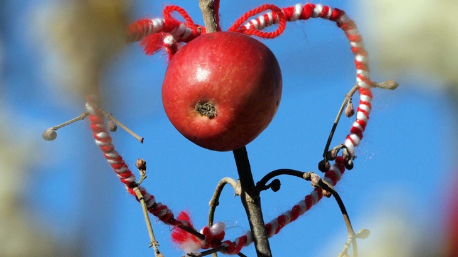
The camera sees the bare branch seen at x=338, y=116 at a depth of 50.0 centimetres.
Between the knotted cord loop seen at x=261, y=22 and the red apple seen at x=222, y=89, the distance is 10.7 centimetres.
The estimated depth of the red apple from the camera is 45.3 centimetres.
